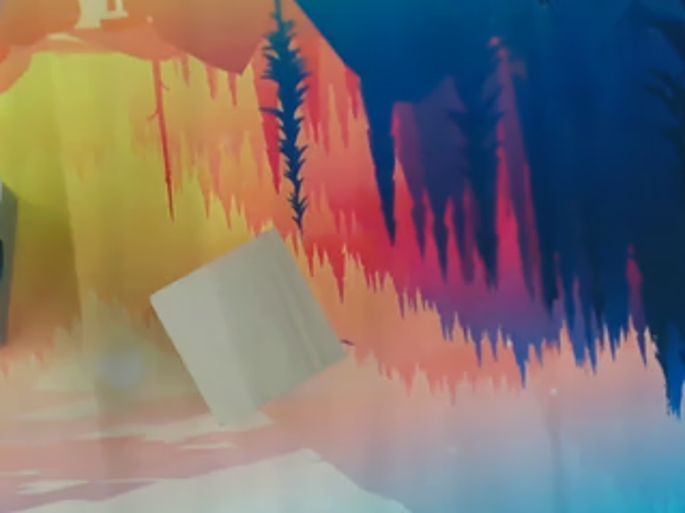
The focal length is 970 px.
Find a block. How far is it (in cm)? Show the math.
Location: (256, 342)
Opposite edges: (212, 263), (286, 394)
Size in the image = √((286 − 212)² + (394 − 263)²) = 150 px
Actual size ≈ 6.0 cm
Depth = focal length × actual size / size in the image = 970 × 6.0 / 150 = 38.8 cm
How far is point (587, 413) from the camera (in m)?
0.445
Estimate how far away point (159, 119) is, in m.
0.439
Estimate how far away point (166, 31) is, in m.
0.438
